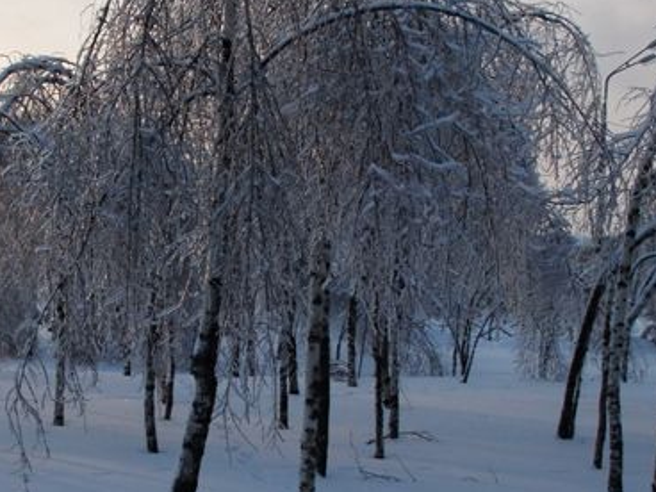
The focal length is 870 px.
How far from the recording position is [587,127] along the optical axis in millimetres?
5203

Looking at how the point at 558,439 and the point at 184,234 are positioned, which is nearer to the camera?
the point at 184,234

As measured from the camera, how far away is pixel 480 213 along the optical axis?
223 inches

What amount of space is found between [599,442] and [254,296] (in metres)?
11.2

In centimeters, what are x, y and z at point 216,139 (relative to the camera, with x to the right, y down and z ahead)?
(-72, -68, 548)

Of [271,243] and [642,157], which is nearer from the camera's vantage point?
[271,243]

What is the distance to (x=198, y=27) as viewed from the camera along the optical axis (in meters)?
5.99

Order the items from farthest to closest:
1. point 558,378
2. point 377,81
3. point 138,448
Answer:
point 558,378 > point 138,448 > point 377,81

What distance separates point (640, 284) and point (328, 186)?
11.7 metres

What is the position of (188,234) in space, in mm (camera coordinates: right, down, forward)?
(-923, -77, 5625)

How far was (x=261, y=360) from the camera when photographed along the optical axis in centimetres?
548

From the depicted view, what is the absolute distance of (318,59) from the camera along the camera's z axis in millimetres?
5364

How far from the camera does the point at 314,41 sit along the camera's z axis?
5.49 m

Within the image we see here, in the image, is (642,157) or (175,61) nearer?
(175,61)

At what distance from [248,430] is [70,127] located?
1316 centimetres

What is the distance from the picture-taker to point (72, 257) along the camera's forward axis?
533cm

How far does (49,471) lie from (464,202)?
8933mm

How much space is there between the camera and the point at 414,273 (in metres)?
5.31

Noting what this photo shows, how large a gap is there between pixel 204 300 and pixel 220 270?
369 millimetres

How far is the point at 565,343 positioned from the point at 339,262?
39912mm

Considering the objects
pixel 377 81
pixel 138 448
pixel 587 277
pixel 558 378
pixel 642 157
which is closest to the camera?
pixel 377 81

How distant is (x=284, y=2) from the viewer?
6.15 metres

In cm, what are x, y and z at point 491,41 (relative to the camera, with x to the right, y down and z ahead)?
(115, -145, 627)
